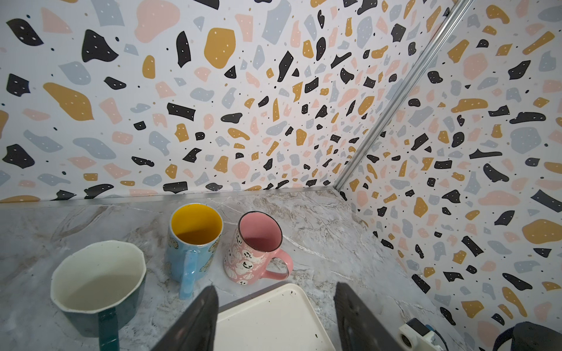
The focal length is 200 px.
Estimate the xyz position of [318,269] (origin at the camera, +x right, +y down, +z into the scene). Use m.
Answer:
(0.105, 0.205, 0.506)

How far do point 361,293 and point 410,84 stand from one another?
652 mm

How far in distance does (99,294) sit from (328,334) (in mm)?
397

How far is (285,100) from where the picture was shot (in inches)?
19.88

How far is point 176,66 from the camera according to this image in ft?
1.147

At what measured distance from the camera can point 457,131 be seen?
60.4cm

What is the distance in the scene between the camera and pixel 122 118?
0.359m

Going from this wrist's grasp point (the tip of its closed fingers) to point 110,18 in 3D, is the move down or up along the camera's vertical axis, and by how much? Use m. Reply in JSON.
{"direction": "up", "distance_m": 0.269}

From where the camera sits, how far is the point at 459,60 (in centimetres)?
59.4

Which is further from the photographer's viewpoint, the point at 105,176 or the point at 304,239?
the point at 304,239

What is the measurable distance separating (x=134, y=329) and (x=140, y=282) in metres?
0.115

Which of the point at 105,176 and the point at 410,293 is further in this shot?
the point at 410,293

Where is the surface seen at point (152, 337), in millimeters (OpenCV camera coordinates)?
(-186, 212, 292)

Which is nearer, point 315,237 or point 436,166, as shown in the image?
point 315,237

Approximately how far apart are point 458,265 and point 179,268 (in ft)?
2.539

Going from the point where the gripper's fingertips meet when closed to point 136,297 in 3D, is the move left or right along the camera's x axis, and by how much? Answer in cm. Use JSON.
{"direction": "left", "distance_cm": 17.9}

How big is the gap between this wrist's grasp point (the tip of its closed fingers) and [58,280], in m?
0.268

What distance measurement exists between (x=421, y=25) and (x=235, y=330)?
85.2cm

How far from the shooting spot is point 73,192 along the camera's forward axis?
39.7cm

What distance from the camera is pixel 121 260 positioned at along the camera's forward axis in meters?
0.268

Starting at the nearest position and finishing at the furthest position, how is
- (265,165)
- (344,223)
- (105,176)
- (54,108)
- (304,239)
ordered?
1. (54,108)
2. (105,176)
3. (304,239)
4. (265,165)
5. (344,223)

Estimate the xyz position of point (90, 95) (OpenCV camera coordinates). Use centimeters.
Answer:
(-30.1, -13.4, 31.8)

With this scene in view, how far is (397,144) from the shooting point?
2.387 ft

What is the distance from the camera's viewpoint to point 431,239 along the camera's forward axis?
65.3 cm

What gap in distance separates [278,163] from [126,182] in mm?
400

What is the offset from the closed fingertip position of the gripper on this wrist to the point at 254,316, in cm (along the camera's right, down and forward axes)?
(-4.1, 17.7, 27.2)

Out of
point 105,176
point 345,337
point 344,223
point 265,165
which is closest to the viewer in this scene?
point 345,337
